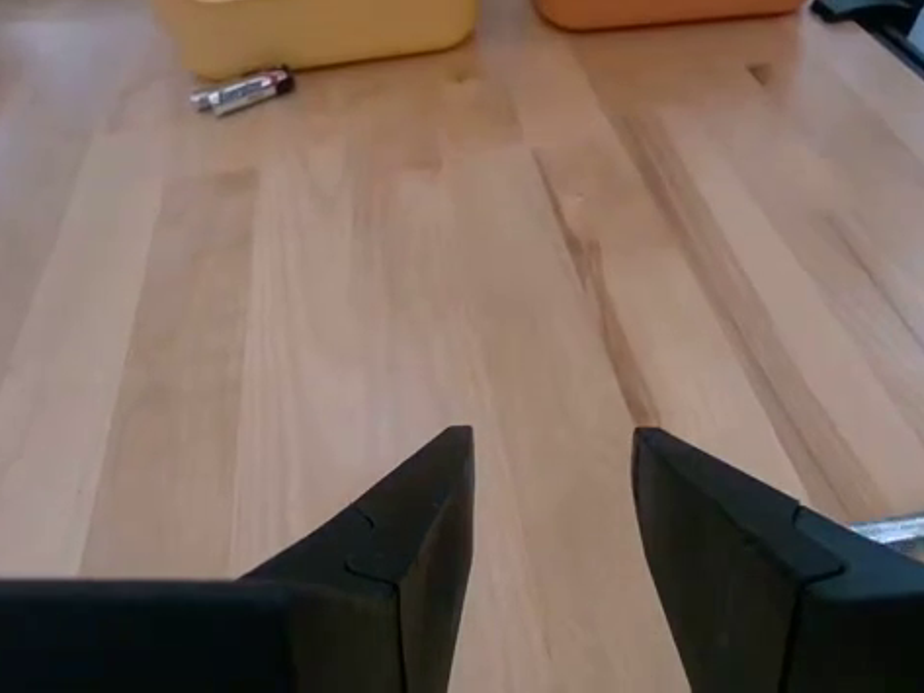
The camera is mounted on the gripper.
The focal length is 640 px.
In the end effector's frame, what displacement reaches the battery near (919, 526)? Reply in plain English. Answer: 4.7 inches right, 2.5 inches down and 2.7 inches forward, relative to the hand.
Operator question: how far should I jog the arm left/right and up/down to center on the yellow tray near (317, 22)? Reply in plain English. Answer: 4.5 inches left and 4.2 inches up to line up with the yellow tray near (317, 22).
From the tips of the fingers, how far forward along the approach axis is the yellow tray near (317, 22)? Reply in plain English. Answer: Approximately 11.9 inches.
